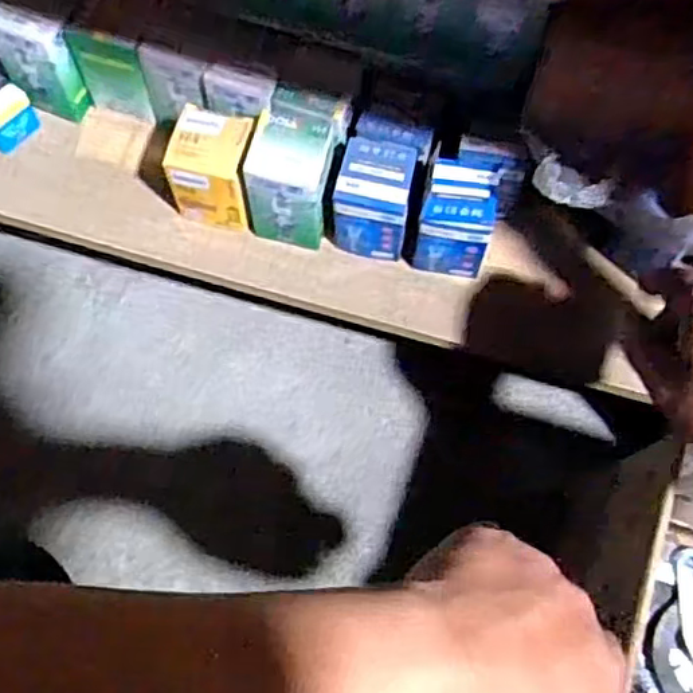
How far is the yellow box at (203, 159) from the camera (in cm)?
53.6
